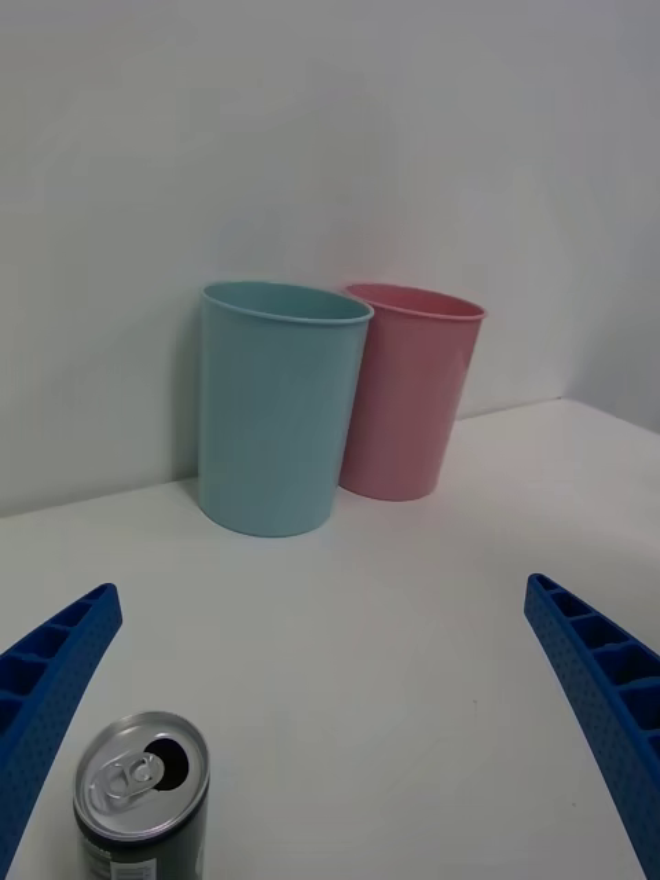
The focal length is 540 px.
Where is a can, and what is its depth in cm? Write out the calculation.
Pixel: (143, 798)
Endpoints: (74, 796), (208, 796)
Size in the image = 208 - 74 = 134 px
Physical size ~ 5.0 cm
Depth = focal length * physical size / size in the image = 540 * 5.0 / 134 = 20.1 cm
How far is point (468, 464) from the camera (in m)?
0.75
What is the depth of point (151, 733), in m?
0.23
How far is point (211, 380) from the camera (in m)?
0.49
